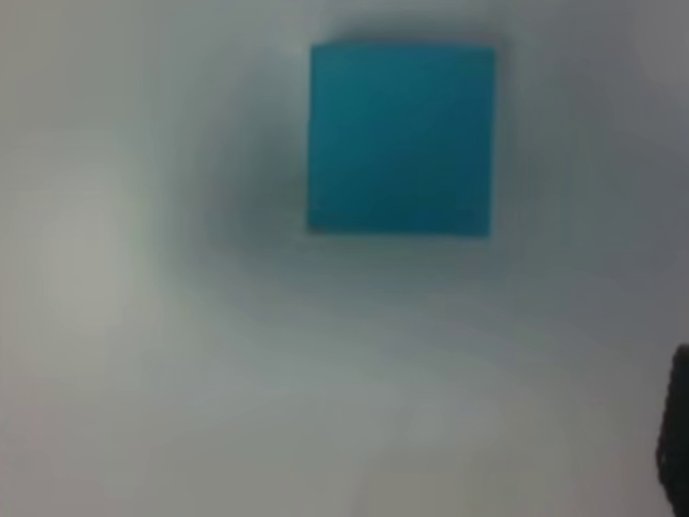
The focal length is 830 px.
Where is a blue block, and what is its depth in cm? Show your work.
Location: (400, 124)
Edge pixels: (398, 232), (404, 44)
Size in pixels = √((404 − 398)² + (232 − 44)²) = 188 px
Real size ≈ 3.8 cm
Distance from the camera = focal length × real size ÷ size in pixels = 830 × 3.8 ÷ 188 = 16.8 cm
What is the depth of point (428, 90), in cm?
16.7
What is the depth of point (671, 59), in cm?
19.9
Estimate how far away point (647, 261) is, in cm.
20.3
